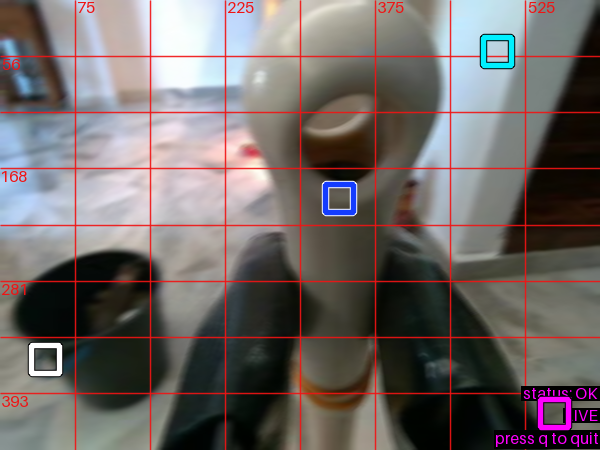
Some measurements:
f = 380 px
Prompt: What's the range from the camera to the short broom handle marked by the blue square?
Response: Close to 6.3 centimetres.

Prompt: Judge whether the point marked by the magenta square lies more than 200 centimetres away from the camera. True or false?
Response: False

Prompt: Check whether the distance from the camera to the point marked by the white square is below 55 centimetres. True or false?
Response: False

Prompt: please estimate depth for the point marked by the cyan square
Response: The point marked by the cyan square sits about 91.6 centimetres away.

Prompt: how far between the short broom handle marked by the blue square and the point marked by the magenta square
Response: ~104.3 centimetres

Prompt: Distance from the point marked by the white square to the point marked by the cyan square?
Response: Roughly 130.0 centimetres.

